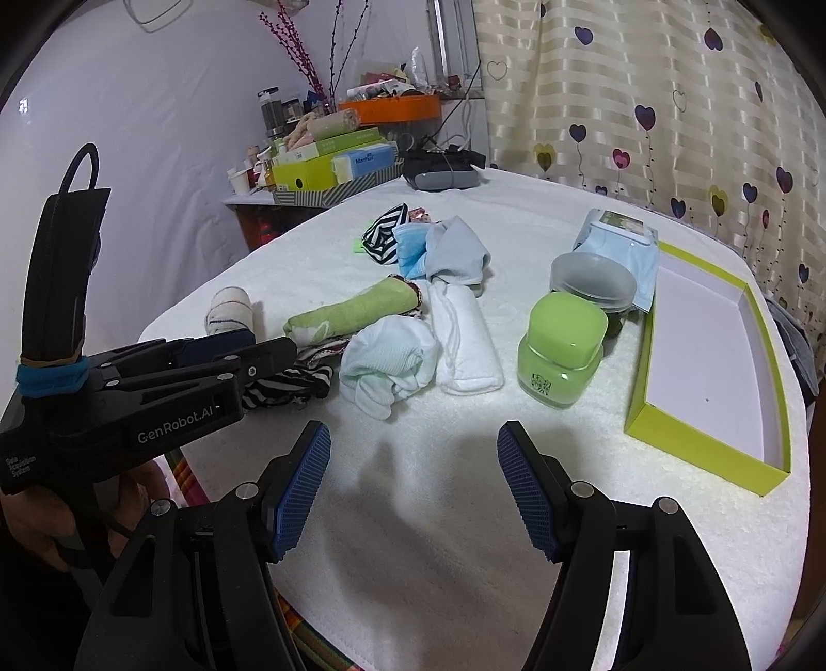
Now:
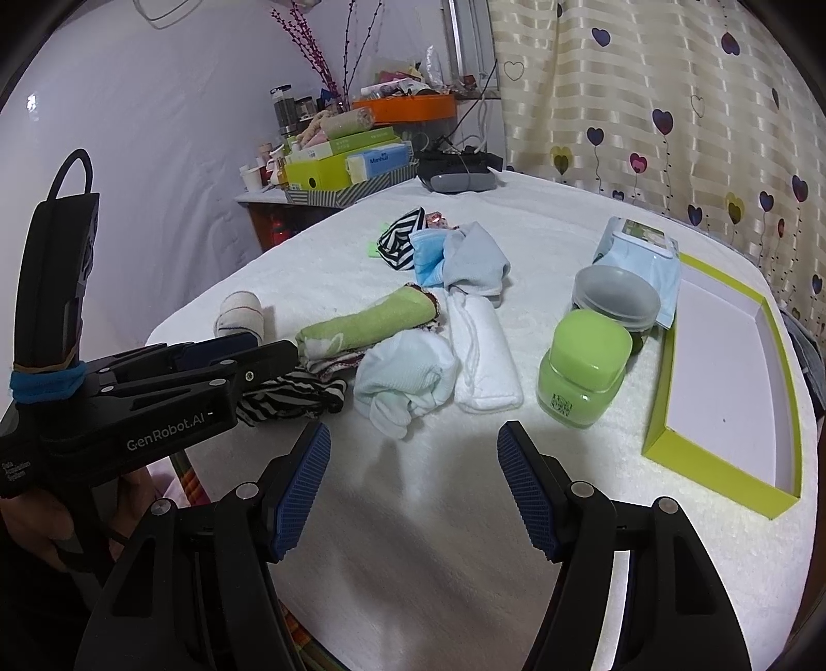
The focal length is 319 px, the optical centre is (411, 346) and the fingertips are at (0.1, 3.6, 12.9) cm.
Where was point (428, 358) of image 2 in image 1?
[409, 341]
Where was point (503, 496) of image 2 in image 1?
[486, 475]
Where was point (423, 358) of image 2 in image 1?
[405, 342]
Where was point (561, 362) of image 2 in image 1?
[538, 342]
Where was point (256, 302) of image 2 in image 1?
[246, 297]
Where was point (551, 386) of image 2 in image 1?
[530, 366]
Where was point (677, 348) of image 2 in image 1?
[655, 328]
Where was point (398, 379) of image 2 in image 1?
[381, 361]
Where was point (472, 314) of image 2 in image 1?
[453, 301]
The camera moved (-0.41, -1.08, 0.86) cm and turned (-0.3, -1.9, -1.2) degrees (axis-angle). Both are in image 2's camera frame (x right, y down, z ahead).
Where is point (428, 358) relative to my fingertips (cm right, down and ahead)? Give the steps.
Same point in image 1: (409, 341)
Lens distortion: small
Without the rotation = (409, 341) rotated by (0.3, 1.9, 1.2) degrees = (420, 339)
Shift in y = 339 - 358 = -19 px
Pixels from centre = 339 - 346 = -7 px
Depth = (focal length * move down - pixels from centre * move ahead) / shift = (319 * (-1.08) - (-7) * 0.86) / (-19) = (-344.52 - (-6.02)) / (-19) = -338.5 / (-19) = 17.8 cm
Right of the camera = (x - centre x) * depth / focal length = (428 - 411) * 17.8 / 319 = 0.9 cm
Down from the camera = (y - centre y) * depth / focal length = (358 - 346) * 17.8 / 319 = 0.7 cm
Offset = (right, down, depth) - fingertips = (0.9, 0.7, 17.8) - (0.1, 3.6, 12.9) = (0.8, -2.9, 4.9) cm
If I closed now, would that point be between the fingertips? no
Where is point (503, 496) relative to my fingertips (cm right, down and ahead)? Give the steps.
Same point in image 1: (486, 475)
Lens distortion: too large to triangulate
Depth ~ 15.9 cm
Right of the camera ~ 5.2 cm
Down from the camera ~ 8.5 cm
Offset = (right, down, depth) - fingertips = (5.2, 8.5, 15.9) - (0.1, 3.6, 12.9) = (5.1, 4.9, 3.0) cm
If I closed now, would that point be between the fingertips? no
